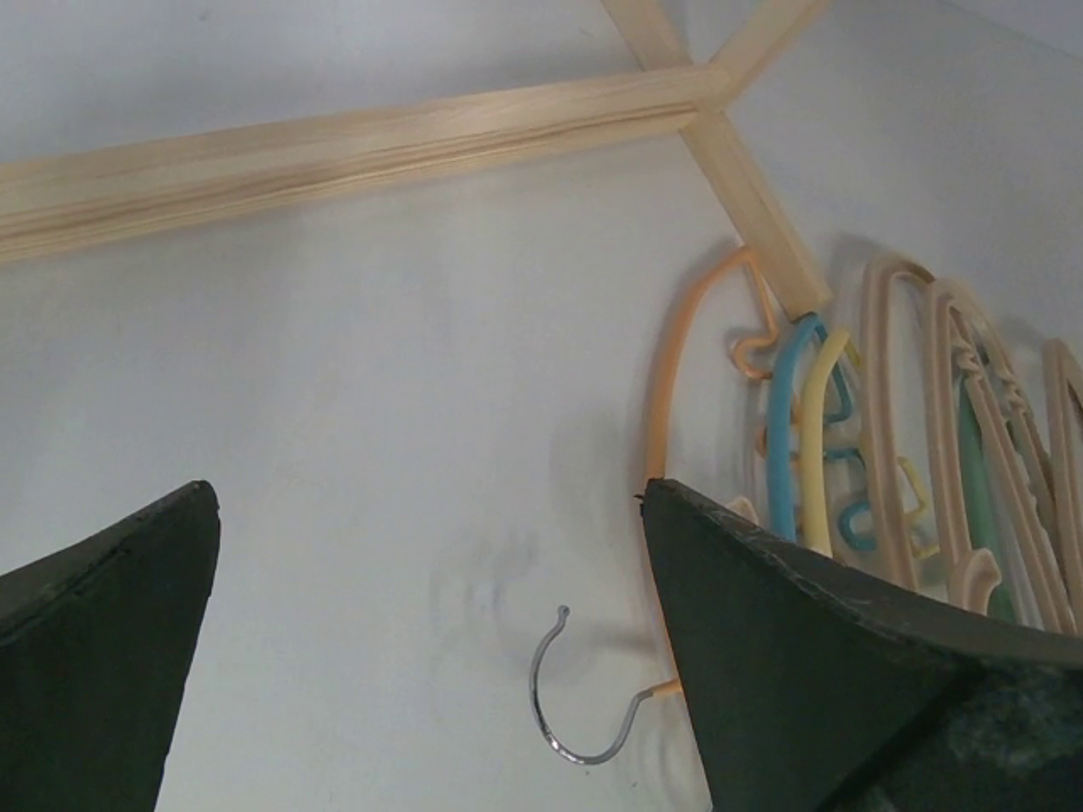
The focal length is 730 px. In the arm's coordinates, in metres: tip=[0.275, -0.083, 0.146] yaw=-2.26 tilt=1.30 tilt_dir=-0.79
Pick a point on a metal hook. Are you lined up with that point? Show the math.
Metal hook: pixel (586, 760)
Where the gripper would land if it went straight down: (307, 595)
Offset right in the picture: about 0.102 m
Offset up in the picture: about -0.057 m
Picture right, in the arm's axes = (cos(yaw), sin(yaw)) = (cos(-2.26), sin(-2.26)) = (-0.636, -0.772)
Picture up, in the arm's axes = (-sin(yaw), cos(yaw)) = (0.772, -0.636)
Move = offset right * picture right + offset up * picture up = 0.102 * (-0.636, -0.772) + (-0.057) * (0.772, -0.636) = (-0.109, -0.042) m
New position = tip + move = (0.275, -0.083) + (-0.109, -0.042) = (0.166, -0.125) m
Distance to move = sqrt((-0.109)^2 + (-0.042)^2) = 0.117 m
Lined up (within 0.02 m)? 0.117 >= 0.02, so no
